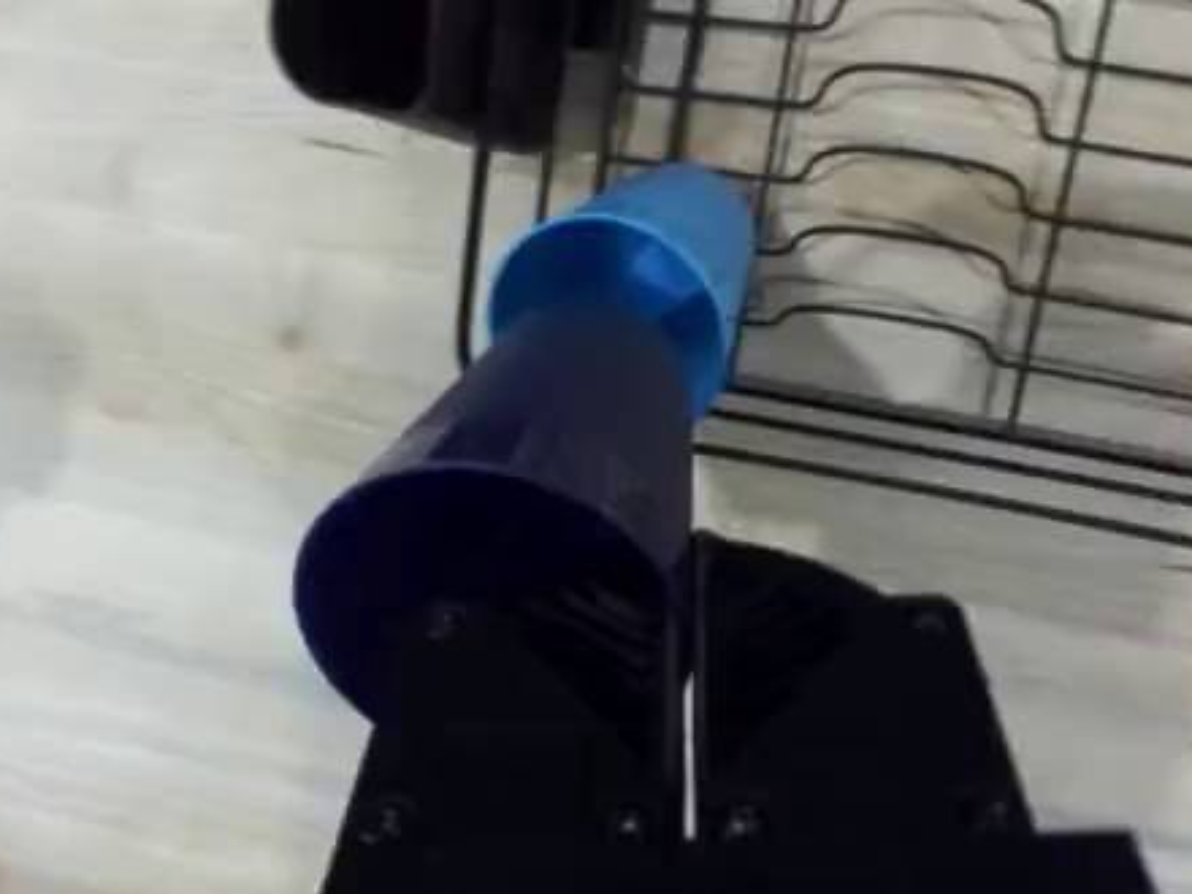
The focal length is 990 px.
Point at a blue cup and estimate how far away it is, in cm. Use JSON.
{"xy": [602, 247], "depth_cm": 33.2}
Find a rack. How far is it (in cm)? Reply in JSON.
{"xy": [1133, 315], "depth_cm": 37.5}
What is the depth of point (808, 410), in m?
0.40
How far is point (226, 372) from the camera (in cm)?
44.3
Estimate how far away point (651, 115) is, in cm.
39.2
